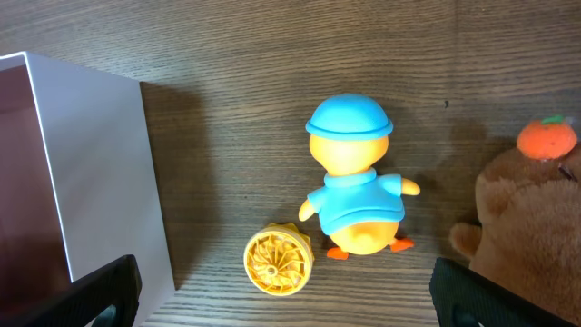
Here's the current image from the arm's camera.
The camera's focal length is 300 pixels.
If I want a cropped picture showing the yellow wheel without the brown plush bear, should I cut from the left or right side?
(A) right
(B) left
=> A
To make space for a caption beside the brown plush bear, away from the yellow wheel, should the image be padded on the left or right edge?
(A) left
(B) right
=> B
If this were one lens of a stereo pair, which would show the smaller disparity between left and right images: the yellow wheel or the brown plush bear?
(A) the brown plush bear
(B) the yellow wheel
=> B
